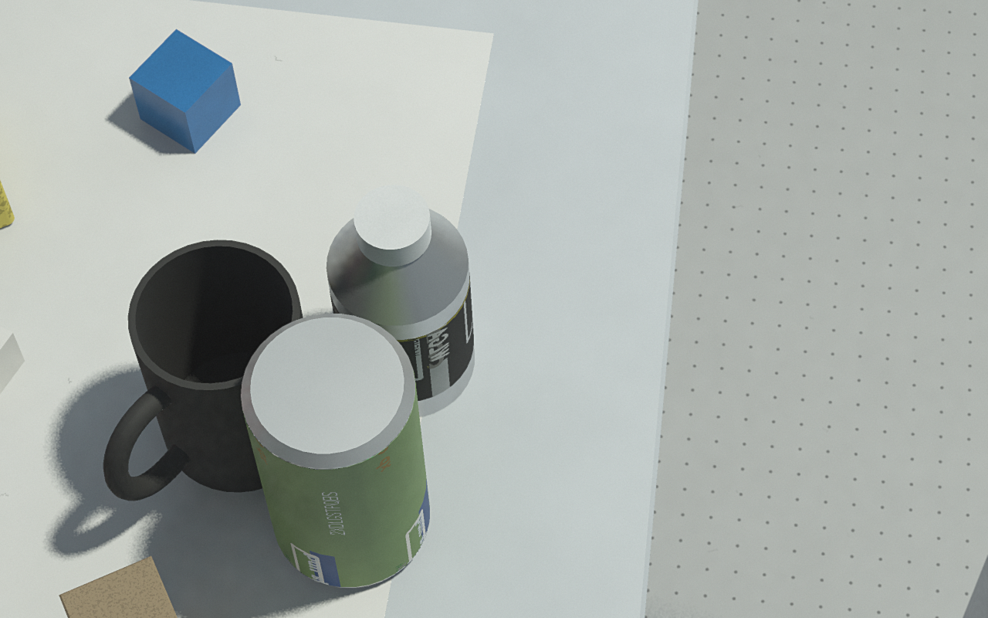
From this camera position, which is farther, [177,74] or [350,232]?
[177,74]

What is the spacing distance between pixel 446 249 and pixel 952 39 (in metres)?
1.381

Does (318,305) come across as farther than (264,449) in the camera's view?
Yes

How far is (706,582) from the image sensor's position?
1.951 meters

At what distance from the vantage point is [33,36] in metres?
1.110

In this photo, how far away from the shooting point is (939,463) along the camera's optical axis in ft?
6.560

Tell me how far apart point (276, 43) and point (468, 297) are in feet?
0.691

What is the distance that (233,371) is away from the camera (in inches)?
39.89

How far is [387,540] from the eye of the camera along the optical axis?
36.73 inches

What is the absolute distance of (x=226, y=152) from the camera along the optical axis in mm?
1075

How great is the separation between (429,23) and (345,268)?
213mm

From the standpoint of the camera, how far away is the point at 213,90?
1057 millimetres

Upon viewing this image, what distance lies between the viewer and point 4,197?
3.408 feet

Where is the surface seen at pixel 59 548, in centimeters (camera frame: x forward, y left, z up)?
(97.8, 18.3, -10.1)

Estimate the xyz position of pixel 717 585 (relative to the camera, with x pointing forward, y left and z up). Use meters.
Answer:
(1.949, -0.187, -0.232)

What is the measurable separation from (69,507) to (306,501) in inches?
5.71

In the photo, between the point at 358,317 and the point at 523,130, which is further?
the point at 523,130
